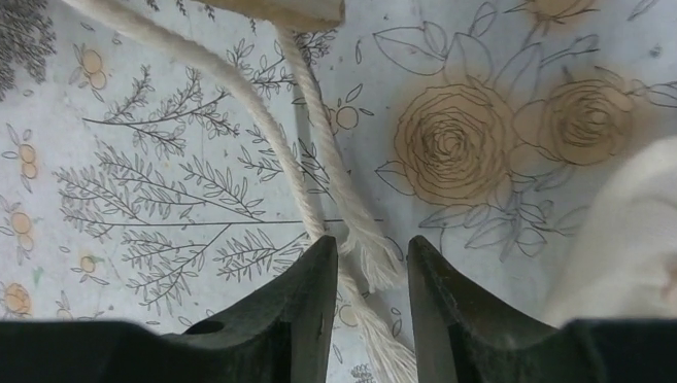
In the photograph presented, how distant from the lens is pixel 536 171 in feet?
0.453

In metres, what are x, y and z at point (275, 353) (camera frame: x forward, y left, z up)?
(0.063, 0.009, -0.023)

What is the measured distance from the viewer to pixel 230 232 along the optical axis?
0.611 feet

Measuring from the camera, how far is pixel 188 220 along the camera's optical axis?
7.59 inches

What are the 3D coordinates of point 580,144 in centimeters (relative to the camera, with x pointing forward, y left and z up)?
(13.2, -7.5, 1.5)

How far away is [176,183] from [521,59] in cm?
14.1

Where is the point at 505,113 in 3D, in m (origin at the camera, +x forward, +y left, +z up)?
(0.138, -0.053, 0.025)

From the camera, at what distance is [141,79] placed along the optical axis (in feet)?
0.612

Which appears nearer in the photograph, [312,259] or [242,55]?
[312,259]

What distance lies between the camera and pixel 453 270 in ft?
0.348

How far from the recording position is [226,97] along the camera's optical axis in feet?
0.571

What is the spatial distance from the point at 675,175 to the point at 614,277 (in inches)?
1.21

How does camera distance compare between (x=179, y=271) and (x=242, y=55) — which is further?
(x=179, y=271)

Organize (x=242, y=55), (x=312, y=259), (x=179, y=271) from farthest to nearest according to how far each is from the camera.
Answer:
(x=179, y=271) → (x=242, y=55) → (x=312, y=259)

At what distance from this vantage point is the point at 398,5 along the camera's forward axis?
0.144 metres

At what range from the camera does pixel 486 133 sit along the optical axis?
0.142 metres

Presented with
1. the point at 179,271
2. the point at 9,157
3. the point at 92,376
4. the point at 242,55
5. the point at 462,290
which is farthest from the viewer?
the point at 9,157

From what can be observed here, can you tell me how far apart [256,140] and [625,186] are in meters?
0.125

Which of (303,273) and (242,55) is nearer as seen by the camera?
(303,273)

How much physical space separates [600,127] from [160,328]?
7.85 inches

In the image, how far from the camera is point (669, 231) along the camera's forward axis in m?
0.103

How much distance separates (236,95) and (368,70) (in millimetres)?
50

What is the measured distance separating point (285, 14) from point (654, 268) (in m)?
0.117
